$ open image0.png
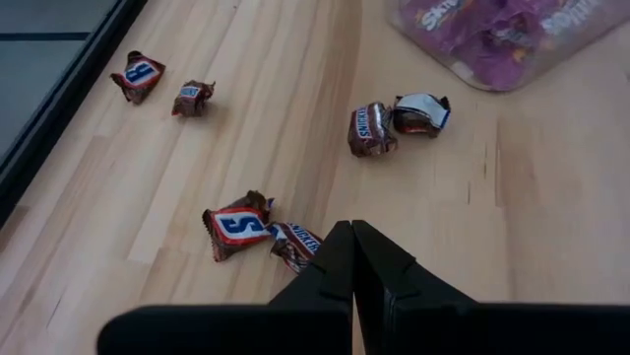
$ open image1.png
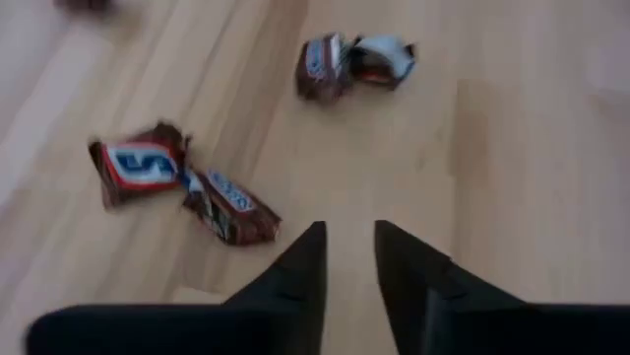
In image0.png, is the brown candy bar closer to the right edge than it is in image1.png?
Yes
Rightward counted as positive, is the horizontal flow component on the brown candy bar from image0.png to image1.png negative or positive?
Negative
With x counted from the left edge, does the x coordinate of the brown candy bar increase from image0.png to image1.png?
No
